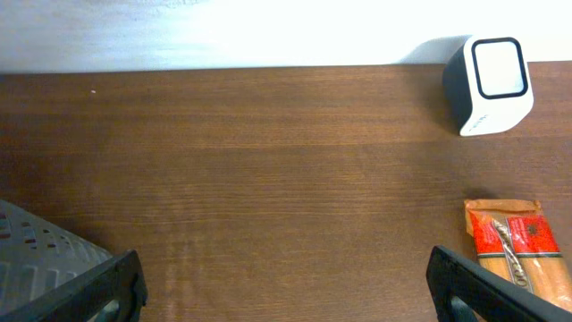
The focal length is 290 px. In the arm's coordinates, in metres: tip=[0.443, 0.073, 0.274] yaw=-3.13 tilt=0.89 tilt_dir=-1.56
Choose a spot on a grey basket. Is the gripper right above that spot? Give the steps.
Grey basket: at (46, 255)
Spot straight below the gripper: (283, 287)
Offset right in the picture ≈ -0.180 m
Offset up in the picture ≈ 0.016 m
Picture right, in the arm's axes = (cos(yaw), sin(yaw)) = (cos(-3.13), sin(-3.13)) = (-1.000, -0.012)
Picture up, in the arm's axes = (-sin(yaw), cos(yaw)) = (0.012, -1.000)
Move = offset right · picture right + offset up · picture up = -0.180 · (-1.000, -0.012) + 0.016 · (0.012, -1.000) = (0.180, -0.014) m
New position = tip + move = (0.443, 0.073) + (0.180, -0.014) = (0.623, 0.059) m
Length of the move = √(0.180² + (-0.014)²) = 0.181 m
Lined up (within 0.02 m)? 0.181 ≥ 0.02, so no
